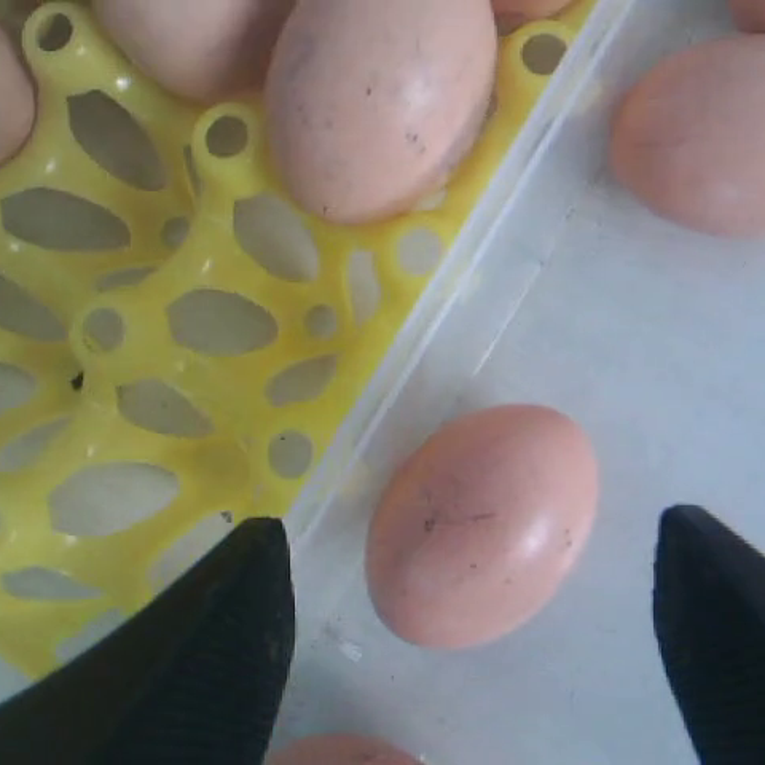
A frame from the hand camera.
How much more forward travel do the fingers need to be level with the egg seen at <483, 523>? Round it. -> 3 cm
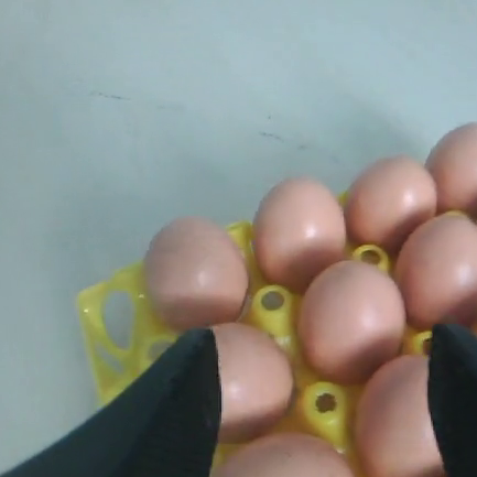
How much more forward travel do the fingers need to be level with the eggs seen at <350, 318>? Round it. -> 7 cm
